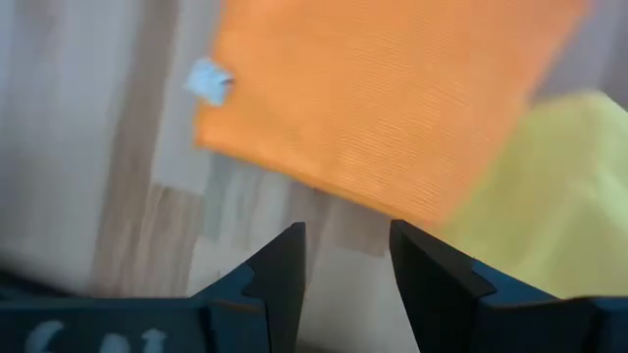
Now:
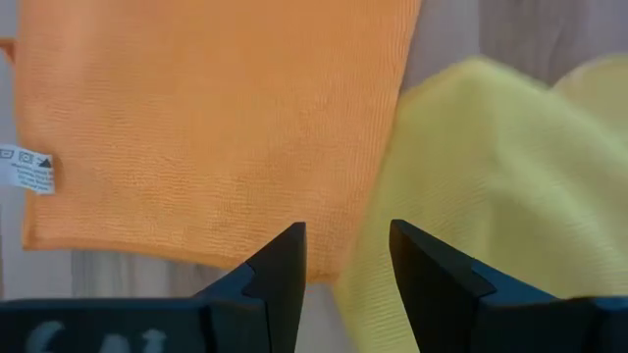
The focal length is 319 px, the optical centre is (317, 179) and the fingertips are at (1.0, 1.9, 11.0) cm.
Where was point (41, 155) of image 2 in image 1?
[225, 74]
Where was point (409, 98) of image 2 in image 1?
[536, 110]
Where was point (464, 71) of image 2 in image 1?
[586, 101]
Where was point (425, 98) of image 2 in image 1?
[549, 114]
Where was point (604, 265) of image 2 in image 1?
out of view
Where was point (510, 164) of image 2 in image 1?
[602, 181]
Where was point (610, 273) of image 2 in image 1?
out of view
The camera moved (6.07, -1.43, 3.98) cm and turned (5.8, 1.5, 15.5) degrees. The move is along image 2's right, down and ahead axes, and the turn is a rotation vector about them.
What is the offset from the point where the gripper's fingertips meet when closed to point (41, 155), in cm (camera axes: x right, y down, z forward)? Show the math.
In image 1: (225, 74)
Lens distortion: small
With the camera's turn undone = (225, 74) rotated by (-5.8, -1.5, -15.5) degrees = (198, 136)
Disparity in x = 198 − 41 = 157 px
Pixels from centre = 198 − 317 = -119 px
Depth = (focal length × move right − pixels from centre × move ahead) ÷ disparity = (319 × 6.07 − (-119) × 3.98) ÷ 157 = (1936.33 − (-473.62)) ÷ 157 = 2409.95 ÷ 157 = 15.3 cm
Right of the camera ≈ -13.4 cm
Down from the camera ≈ -1.2 cm
Offset = (right, down, depth) − fingertips = (-13.4, -1.2, 15.3) − (1.0, 1.9, 11.0) = (-14.4, -3.1, 4.3) cm
Between the fingers? no
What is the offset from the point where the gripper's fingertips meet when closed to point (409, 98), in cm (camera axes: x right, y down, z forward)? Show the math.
In image 1: (536, 110)
Lens distortion: small
With the camera's turn undone = (536, 110) rotated by (-5.8, -1.5, -15.5) degrees = (498, 91)
Disparity in x = 498 − 409 = 89 px
Pixels from centre = 498 − 317 = 181 px
Depth = (focal length × move right − pixels from centre × move ahead) ÷ disparity = (319 × 6.07 − 181 × 3.98) ÷ 89 = (1936.33 − 720.38) ÷ 89 = 1215.95 ÷ 89 = 13.7 cm
Right of the camera = (x − centre x) × depth ÷ focal length = (409 − 317) × 13.7 ÷ 319 = 4.0 cm
Down from the camera = (y − centre y) × depth ÷ focal length = (98 − 179) × 13.7 ÷ 319 = -3.5 cm
Offset = (right, down, depth) − fingertips = (4.0, -3.5, 13.7) − (1.0, 1.9, 11.0) = (3.0, -5.4, 2.7) cm
Between the fingers? no
